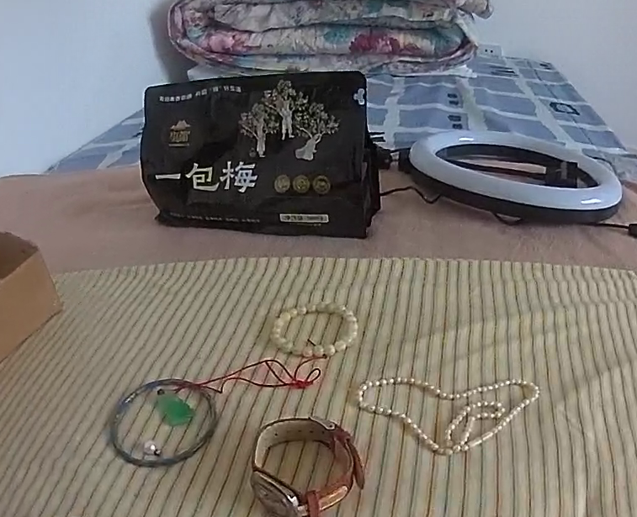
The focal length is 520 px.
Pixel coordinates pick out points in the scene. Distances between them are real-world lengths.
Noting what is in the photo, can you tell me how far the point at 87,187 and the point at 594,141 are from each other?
79.6cm

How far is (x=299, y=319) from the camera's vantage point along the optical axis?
0.38 meters

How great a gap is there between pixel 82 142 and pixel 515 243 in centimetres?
86.9

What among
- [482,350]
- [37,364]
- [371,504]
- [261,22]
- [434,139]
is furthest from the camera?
[261,22]

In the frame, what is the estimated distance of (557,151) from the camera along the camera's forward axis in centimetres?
63.4

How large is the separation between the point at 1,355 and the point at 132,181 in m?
0.35

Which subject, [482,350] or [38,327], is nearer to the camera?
[482,350]

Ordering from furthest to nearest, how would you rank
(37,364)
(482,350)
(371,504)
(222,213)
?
(222,213) → (37,364) → (482,350) → (371,504)

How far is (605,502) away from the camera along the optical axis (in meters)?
0.23

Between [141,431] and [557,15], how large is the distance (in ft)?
5.46

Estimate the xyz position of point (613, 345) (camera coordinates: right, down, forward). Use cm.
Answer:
(21.6, 5.2, 33.2)

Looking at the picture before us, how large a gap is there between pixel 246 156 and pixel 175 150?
7.6 cm

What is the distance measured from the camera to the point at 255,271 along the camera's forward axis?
0.44 meters

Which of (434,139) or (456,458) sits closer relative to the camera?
(456,458)

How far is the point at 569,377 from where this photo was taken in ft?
1.02

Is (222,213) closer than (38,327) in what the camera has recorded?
No

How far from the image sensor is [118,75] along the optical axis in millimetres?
1077

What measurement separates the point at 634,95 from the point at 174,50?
1.42 meters

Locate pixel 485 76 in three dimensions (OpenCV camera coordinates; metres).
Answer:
(0.411, -0.475, 1.204)

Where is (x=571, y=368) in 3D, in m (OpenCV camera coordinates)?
(0.172, 0.067, 0.316)

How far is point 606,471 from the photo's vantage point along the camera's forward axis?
24.6 cm

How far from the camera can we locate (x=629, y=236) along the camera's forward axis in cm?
47.3

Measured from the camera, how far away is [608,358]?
0.32 meters
